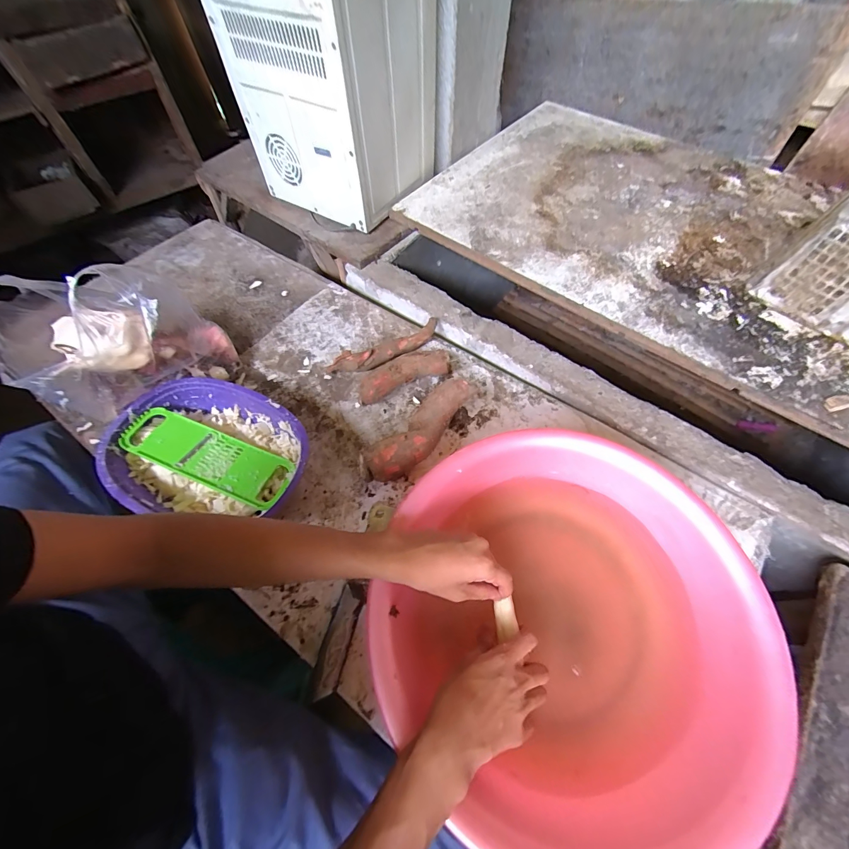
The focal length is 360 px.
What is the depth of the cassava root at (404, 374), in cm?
63.5
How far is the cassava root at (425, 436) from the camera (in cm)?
56.9
